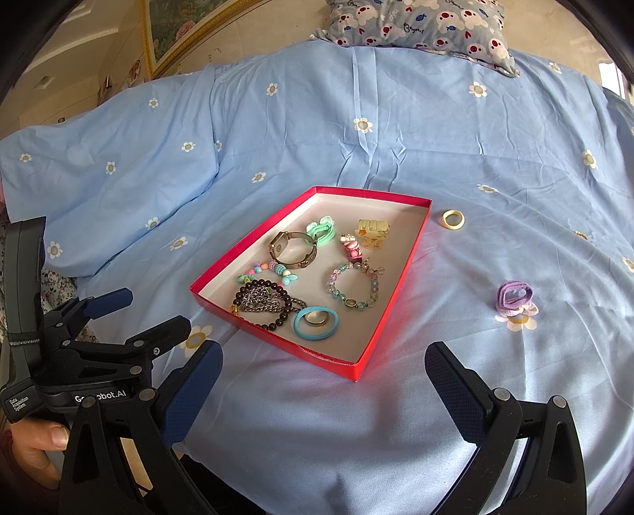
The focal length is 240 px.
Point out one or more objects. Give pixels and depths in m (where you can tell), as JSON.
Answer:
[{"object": "cream ring", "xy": [454, 219]}, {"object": "tray", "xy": [408, 262], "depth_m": 0.230}, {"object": "purple hair tie", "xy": [513, 297]}]

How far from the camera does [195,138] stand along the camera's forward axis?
710 millimetres

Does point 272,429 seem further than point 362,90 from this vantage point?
No

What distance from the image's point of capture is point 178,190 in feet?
2.157

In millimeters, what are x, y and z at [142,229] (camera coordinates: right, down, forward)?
(-524, -124, 565)

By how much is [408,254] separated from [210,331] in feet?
0.796

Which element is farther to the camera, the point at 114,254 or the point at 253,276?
the point at 114,254

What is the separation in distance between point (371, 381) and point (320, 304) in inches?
3.92

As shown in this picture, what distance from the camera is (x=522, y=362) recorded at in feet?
0.448

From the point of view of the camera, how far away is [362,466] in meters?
0.110

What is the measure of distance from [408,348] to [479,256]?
0.164m

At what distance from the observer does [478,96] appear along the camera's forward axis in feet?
1.255

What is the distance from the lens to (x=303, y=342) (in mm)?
210

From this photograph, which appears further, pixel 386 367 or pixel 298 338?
pixel 298 338

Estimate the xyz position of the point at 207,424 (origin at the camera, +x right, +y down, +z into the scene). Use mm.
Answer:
(-90, 120, 150)

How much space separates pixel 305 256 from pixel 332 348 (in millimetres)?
143

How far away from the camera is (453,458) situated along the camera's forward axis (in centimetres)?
9.8

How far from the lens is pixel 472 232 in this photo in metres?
0.294
